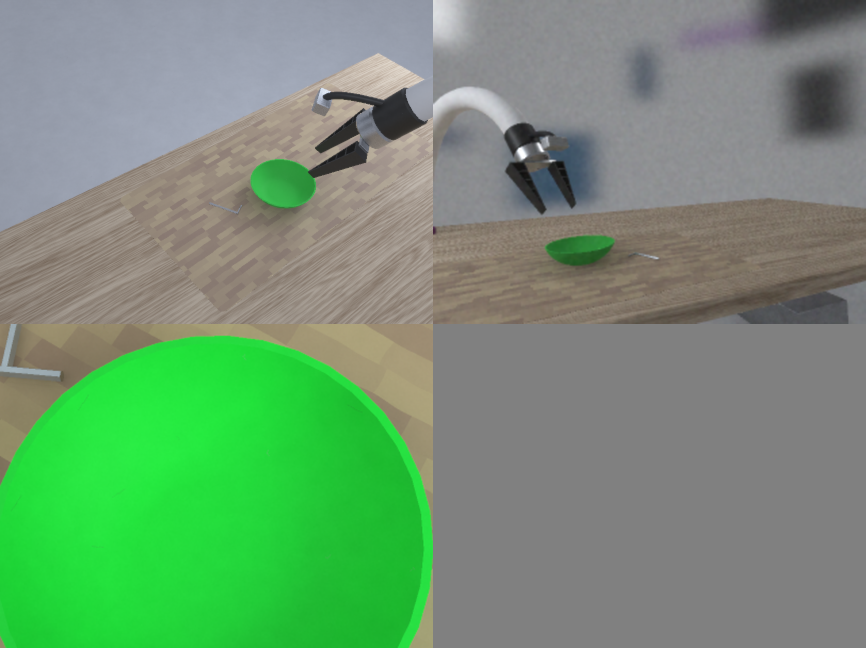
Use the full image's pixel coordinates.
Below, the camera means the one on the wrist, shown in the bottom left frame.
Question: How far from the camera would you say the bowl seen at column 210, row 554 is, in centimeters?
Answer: 22.9 centimeters.

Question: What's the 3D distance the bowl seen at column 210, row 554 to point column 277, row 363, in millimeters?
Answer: 72 millimeters.

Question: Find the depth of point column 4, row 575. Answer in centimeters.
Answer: 20.4 centimeters.

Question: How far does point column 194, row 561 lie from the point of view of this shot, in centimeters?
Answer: 22.9 centimeters.

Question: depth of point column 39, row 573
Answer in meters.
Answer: 0.216 meters.

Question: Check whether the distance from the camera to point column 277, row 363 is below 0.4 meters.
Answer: Yes.

